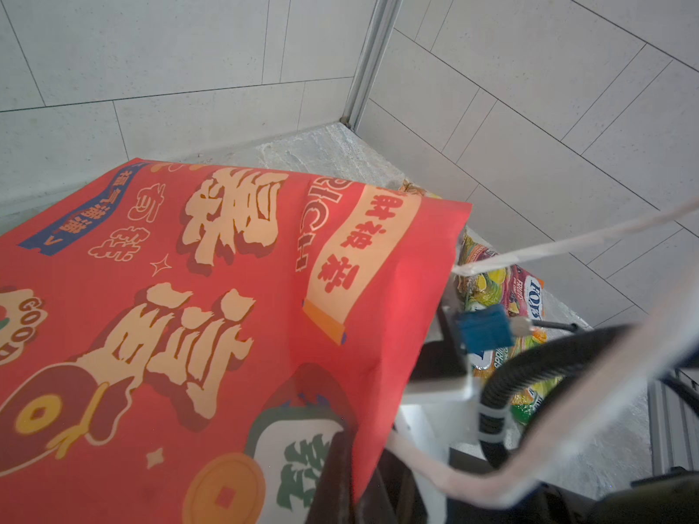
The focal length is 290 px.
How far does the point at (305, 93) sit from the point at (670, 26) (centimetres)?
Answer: Close to 52.6 centimetres.
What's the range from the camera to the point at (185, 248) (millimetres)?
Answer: Estimated at 177 millimetres.
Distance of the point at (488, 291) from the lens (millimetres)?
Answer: The camera is 439 millimetres from the point at (488, 291).
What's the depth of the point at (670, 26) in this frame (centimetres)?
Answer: It's 39.0 centimetres away.
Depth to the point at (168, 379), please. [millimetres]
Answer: I'd say 142 millimetres.
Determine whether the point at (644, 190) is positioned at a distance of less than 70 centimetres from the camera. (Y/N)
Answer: Y.
